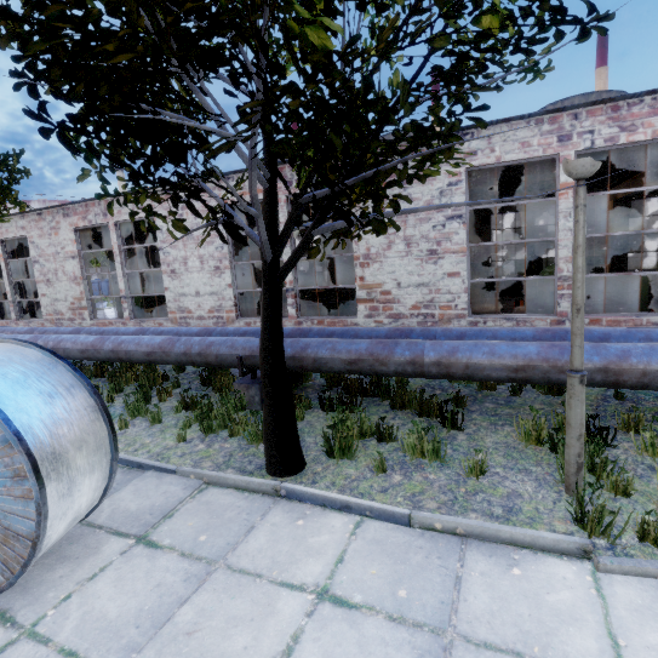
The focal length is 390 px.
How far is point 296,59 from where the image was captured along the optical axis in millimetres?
2440

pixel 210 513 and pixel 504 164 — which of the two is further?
pixel 504 164

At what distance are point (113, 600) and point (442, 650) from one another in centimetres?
260

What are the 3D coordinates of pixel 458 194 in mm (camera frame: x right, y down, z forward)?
(2752, -2844, 8039)

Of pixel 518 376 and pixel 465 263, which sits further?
pixel 465 263

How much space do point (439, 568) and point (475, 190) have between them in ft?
42.3

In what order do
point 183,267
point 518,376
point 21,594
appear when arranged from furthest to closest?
point 183,267 → point 518,376 → point 21,594

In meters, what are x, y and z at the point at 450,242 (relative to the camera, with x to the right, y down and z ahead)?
(2.65, -1.87, 8.30)

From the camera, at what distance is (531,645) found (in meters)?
2.56

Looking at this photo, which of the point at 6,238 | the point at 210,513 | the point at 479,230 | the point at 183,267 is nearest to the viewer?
the point at 210,513

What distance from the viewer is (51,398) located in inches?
135

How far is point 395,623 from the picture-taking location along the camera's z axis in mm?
2815

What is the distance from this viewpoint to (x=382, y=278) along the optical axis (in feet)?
29.8

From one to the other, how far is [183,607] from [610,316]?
8.21 metres

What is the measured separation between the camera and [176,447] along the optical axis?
5.93 metres

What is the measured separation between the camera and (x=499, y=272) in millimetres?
28180

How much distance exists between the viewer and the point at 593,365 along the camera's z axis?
4.72 metres

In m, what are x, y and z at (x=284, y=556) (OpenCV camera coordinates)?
(-0.40, 2.05, 3.55)

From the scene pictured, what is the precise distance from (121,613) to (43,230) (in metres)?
14.8

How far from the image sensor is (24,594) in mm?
3427

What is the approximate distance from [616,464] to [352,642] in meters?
3.69

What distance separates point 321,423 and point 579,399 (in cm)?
374

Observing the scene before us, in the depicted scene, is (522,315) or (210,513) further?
(522,315)
